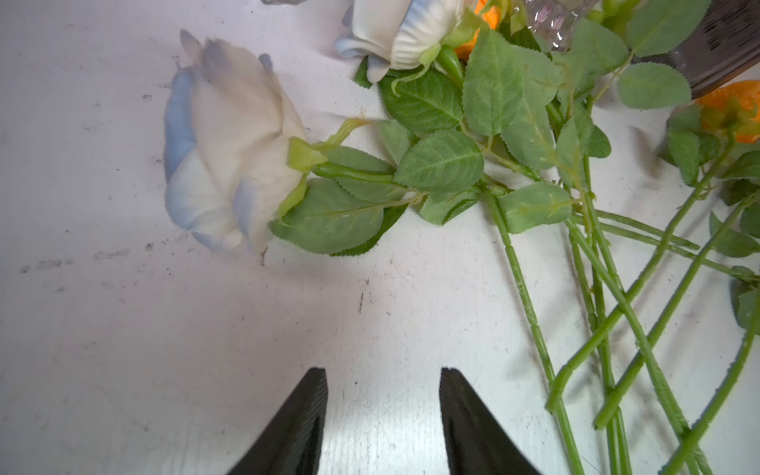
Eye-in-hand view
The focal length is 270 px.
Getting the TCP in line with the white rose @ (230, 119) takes 4.8 centimeters left and 8.0 centimeters up.
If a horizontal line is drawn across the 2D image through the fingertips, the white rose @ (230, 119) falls above it.
